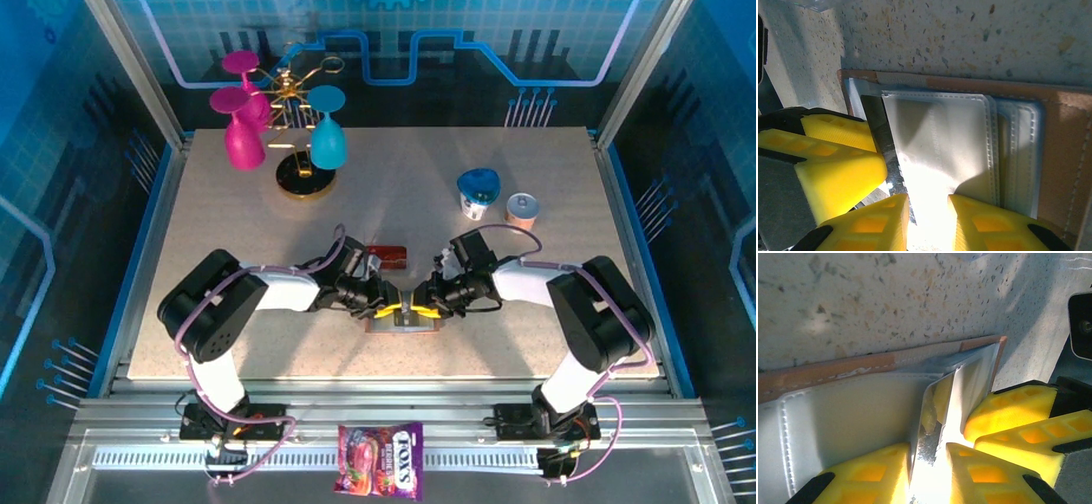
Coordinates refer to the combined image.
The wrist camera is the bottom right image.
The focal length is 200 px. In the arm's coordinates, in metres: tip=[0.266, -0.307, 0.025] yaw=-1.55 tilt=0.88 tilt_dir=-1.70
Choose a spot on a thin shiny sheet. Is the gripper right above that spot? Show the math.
Thin shiny sheet: pixel (941, 405)
Where the gripper would land: (918, 446)
Offset right in the image ≈ 0.016 m
Offset up in the image ≈ 0.016 m
Image right, in the arm's axes = (cos(yaw), sin(yaw)) = (cos(-1.55), sin(-1.55)) = (0.021, -1.000)
Image up, in the arm's axes = (-sin(yaw), cos(yaw)) = (1.000, 0.021)
Move = offset right · image right + offset up · image up = 0.016 · (0.021, -1.000) + 0.016 · (1.000, 0.021) = (0.016, -0.016) m
Target = tip + move = (0.266, -0.307) + (0.016, -0.016) = (0.282, -0.323) m
Distance to move = √(0.016² + (-0.016)²) = 0.023 m
Lined up (within 0.02 m)? 0.023 ≥ 0.02, so no
